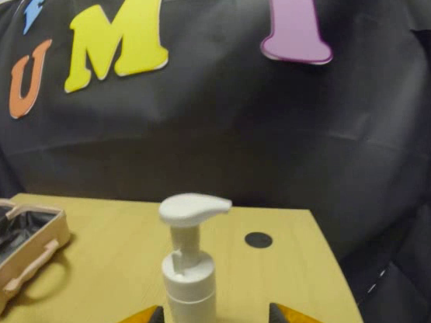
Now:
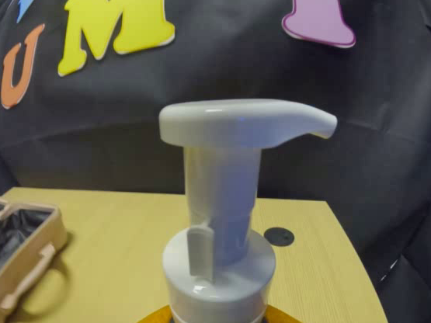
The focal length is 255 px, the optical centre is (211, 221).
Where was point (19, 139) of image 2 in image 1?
[27, 149]
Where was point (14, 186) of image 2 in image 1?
[20, 192]
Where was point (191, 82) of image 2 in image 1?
[182, 101]
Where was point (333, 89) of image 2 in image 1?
[311, 105]
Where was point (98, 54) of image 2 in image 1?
[101, 75]
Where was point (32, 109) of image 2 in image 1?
[39, 121]
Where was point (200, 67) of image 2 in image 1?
[190, 87]
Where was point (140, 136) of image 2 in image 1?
[137, 150]
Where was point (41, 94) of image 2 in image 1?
[48, 108]
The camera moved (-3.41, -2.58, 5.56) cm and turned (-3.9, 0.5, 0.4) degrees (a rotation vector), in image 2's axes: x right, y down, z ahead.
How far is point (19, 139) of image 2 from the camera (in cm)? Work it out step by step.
Match in image 1: (27, 149)
Lens distortion: too large to triangulate
Depth ≈ 60.6 cm
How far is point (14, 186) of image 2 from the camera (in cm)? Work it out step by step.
Match in image 1: (20, 192)
Lens distortion: too large to triangulate
Depth ≈ 74.3 cm
